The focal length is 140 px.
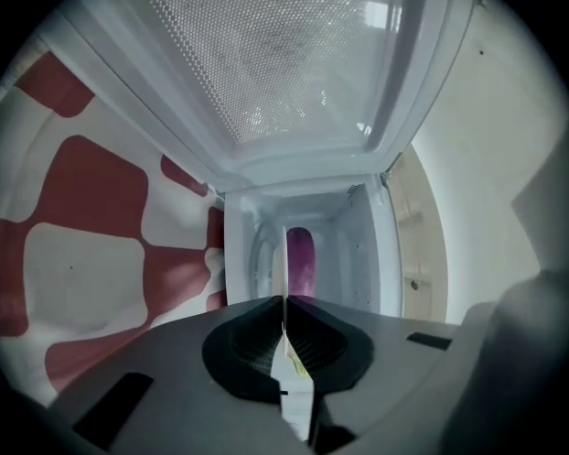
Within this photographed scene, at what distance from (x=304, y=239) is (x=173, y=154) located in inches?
6.89

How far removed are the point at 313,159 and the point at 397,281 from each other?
7.26 inches

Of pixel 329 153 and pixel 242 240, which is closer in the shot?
pixel 329 153

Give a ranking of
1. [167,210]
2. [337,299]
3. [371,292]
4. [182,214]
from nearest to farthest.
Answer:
[167,210]
[182,214]
[371,292]
[337,299]

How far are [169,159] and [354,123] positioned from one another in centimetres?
19.7

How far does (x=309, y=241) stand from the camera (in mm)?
158

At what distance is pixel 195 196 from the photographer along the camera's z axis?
6.50 inches

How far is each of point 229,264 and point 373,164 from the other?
0.234 m

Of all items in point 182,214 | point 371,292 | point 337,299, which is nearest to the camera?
point 182,214

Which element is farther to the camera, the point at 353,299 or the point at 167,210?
the point at 353,299

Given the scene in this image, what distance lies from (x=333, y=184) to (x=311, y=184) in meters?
0.031

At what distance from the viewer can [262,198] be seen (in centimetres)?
21.8

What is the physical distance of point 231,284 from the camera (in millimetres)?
186

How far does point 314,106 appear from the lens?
0.093 meters

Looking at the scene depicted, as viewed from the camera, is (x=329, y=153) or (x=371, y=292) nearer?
(x=329, y=153)

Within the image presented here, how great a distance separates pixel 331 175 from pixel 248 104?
0.122 m

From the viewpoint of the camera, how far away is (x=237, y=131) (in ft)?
0.368

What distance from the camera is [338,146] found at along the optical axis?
12.8 cm

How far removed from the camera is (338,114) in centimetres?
9.8

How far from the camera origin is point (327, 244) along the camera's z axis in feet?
1.340

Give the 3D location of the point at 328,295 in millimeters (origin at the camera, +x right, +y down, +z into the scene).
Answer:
(132, 201, 378)

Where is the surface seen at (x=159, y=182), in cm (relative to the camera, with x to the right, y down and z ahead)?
(-12.8, -4.6, 11.0)

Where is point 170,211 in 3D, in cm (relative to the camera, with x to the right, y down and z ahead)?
(-12.3, -1.8, 12.5)
